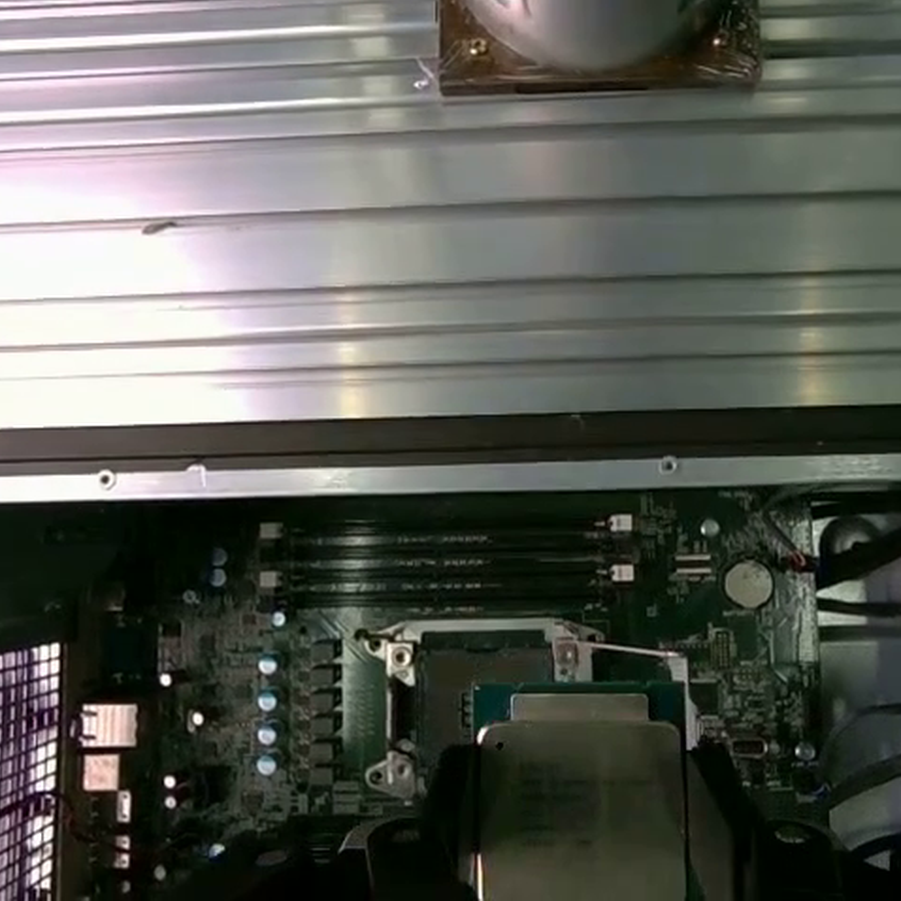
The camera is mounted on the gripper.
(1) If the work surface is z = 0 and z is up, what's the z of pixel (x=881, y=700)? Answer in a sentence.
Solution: It's 2.0 centimeters up.
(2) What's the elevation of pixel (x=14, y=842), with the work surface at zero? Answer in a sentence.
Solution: Its height is 9.0 centimeters.
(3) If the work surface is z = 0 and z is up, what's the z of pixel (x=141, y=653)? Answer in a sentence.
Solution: It's 3.7 centimeters up.
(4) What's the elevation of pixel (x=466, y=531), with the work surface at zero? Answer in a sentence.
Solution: It's 3.4 centimeters up.
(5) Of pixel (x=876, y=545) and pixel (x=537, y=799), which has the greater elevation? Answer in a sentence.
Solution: It's pixel (x=537, y=799).
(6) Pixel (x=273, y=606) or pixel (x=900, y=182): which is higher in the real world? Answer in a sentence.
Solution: Pixel (x=273, y=606) is higher.
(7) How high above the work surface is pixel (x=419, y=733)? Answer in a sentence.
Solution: Its height is 3.9 centimeters.
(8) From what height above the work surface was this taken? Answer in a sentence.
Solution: The camera is at 35.9 centimeters.
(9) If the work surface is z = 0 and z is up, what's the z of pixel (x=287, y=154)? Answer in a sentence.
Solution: Its height is 0.0 centimeters.
